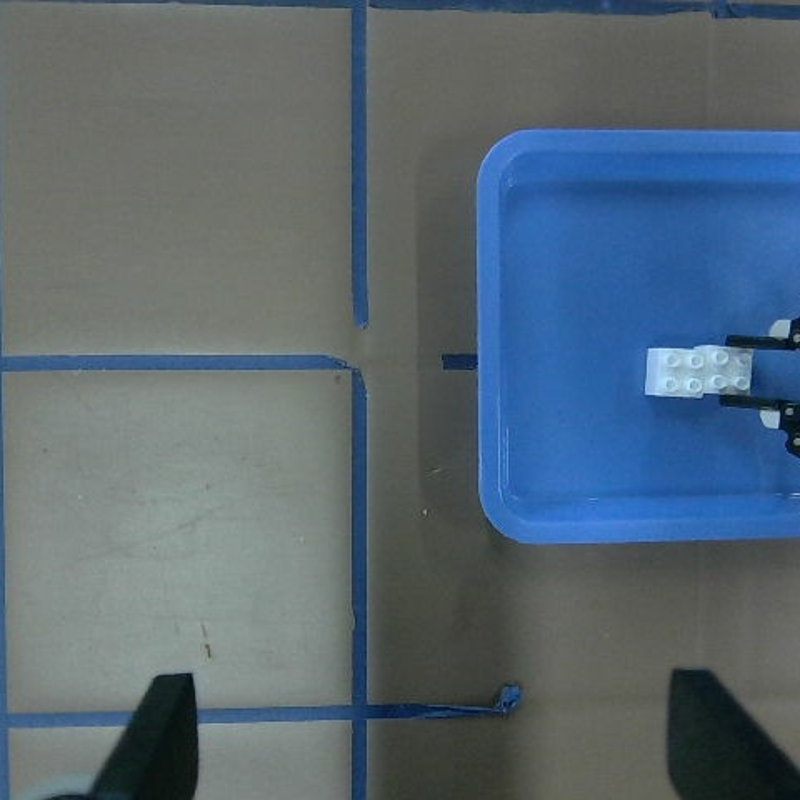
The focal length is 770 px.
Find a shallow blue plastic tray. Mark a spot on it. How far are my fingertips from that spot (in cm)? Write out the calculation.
Where the fingertips would meet: at (435, 680), depth ≈ 16.0 cm
Shallow blue plastic tray: at (629, 242), depth ≈ 52.8 cm
Forward = object depth - fingertip depth = 52.8 - 16.0 = 36.8 cm
Right of the fingertips ≈ 16.0 cm
Down from the fingertips ≈ -16.7 cm
Distance = sqrt(forward^2 + right^2 + down^2) = sqrt(36.8^2 + 16.0^2 + (-16.7)^2) = 43.5 cm
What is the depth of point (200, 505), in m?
0.520
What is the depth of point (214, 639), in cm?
52.3
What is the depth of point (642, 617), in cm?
53.8
